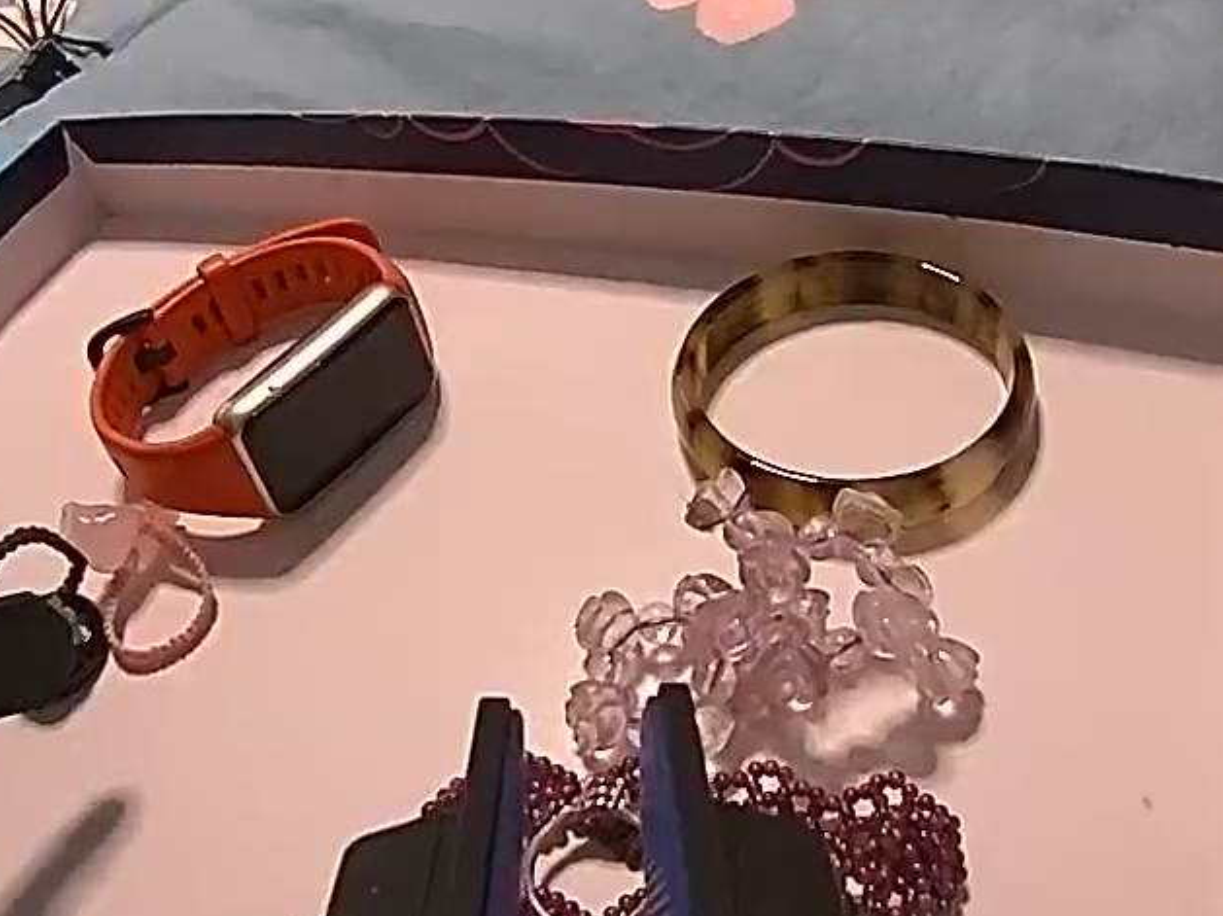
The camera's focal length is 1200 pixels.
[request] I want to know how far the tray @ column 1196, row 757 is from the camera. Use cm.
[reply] 14.5cm
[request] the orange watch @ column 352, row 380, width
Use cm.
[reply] 6.2cm
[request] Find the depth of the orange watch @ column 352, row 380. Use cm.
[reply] 20.8cm
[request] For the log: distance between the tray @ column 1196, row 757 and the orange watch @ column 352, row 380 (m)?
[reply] 0.150m
